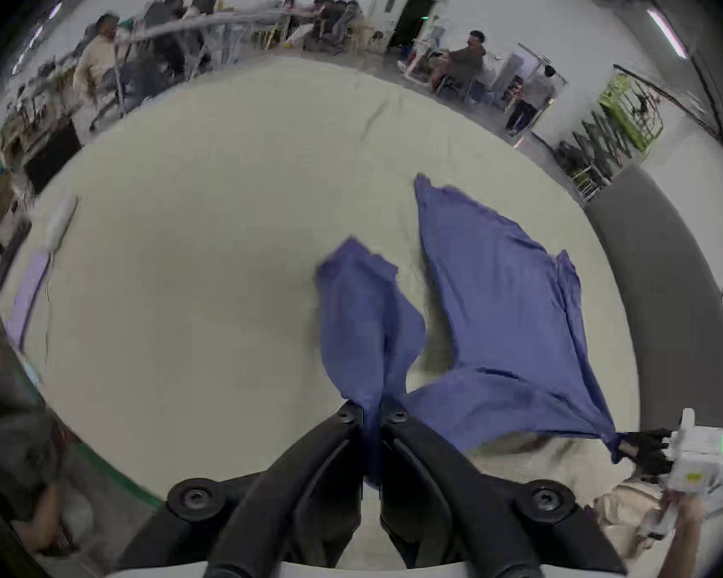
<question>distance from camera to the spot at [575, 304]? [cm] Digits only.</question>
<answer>42.9</answer>
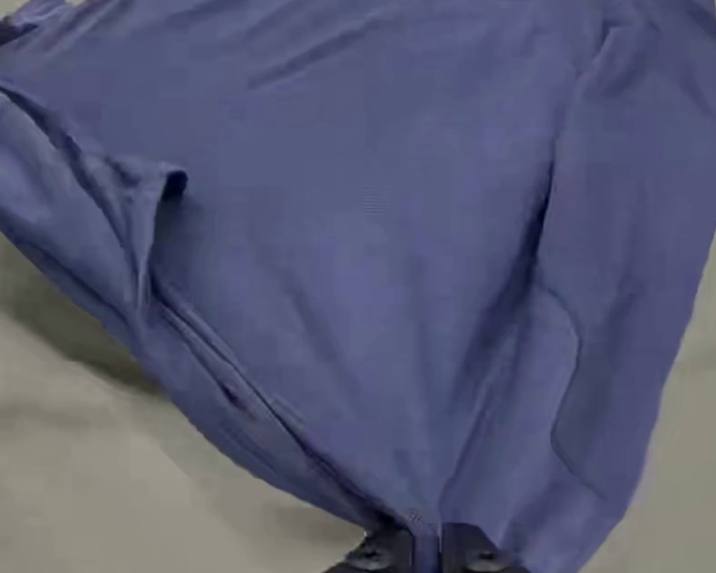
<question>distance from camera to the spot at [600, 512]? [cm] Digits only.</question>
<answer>20.1</answer>
